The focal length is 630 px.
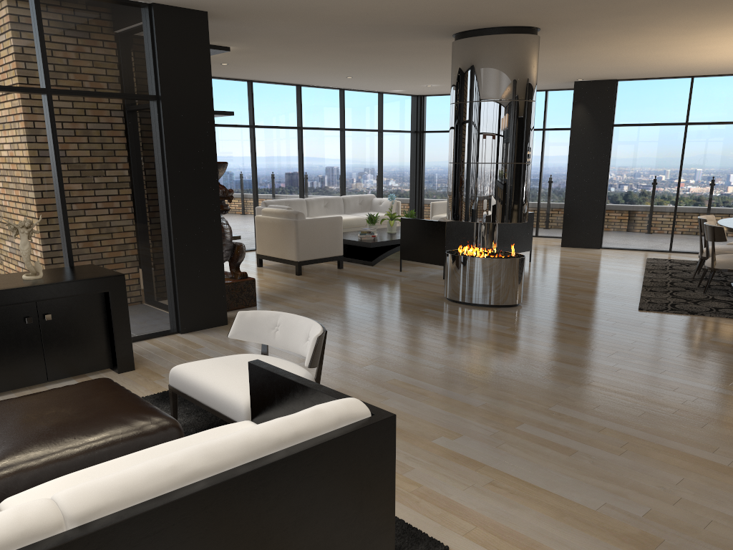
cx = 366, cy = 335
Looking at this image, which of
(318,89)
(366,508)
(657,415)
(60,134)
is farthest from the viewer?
(318,89)

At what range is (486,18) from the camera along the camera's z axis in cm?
562

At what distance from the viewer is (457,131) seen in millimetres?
6501

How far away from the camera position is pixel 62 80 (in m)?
4.78

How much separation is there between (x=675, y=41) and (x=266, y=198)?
6527mm

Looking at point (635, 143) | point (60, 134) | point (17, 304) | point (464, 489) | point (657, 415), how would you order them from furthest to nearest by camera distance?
point (635, 143), point (60, 134), point (17, 304), point (657, 415), point (464, 489)

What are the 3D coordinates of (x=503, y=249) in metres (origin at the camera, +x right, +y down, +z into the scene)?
(1.46, -0.91, 6.72)

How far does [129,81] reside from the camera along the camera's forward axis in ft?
16.8

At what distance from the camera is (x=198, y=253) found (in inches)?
225

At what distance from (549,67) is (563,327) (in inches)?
185

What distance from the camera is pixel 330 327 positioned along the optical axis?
5974mm

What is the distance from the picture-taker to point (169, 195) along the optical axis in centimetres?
543

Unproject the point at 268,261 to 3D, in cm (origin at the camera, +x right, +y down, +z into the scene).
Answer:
(-150, -113, 970)

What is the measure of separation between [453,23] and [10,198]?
161 inches

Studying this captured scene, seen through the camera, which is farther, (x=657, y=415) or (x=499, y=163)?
(x=499, y=163)

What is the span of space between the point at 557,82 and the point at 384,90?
314 centimetres

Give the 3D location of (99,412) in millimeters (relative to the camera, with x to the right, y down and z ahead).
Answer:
(-1173, 337, 2781)

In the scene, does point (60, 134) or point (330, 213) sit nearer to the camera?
point (60, 134)

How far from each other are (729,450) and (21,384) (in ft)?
14.6

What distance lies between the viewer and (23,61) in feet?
15.0

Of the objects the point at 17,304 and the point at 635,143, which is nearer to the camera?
the point at 17,304

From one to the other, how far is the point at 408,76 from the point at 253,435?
29.7ft

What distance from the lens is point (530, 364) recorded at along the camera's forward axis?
4.90 metres
